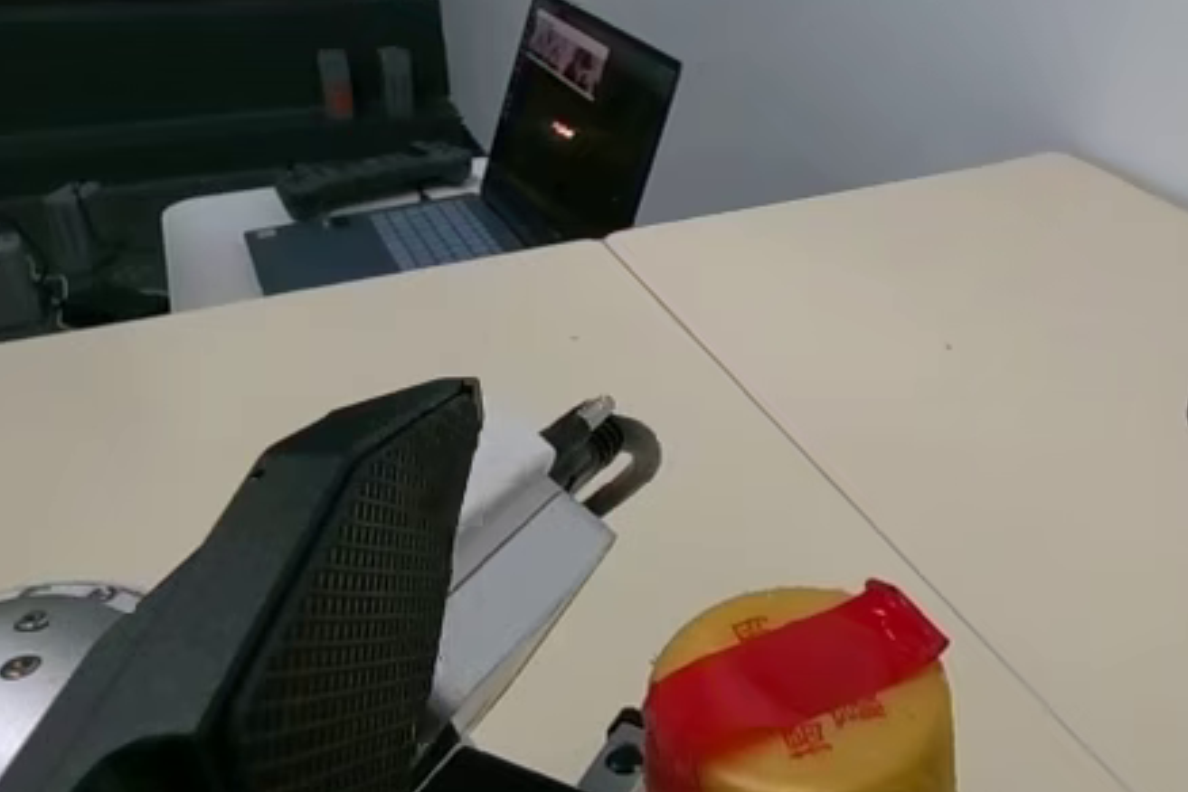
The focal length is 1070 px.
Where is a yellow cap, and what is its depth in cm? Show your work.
Position in the image: (798, 758)
Edges: (649, 770), (953, 770)
Apparent span = 953 - 649 = 304 px
Physical span: about 3.0 cm
Distance = focal length * physical span / apparent span = 1070 * 3.0 / 304 = 10.6 cm
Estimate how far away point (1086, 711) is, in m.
0.359
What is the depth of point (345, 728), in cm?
7.0
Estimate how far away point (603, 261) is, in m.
0.649
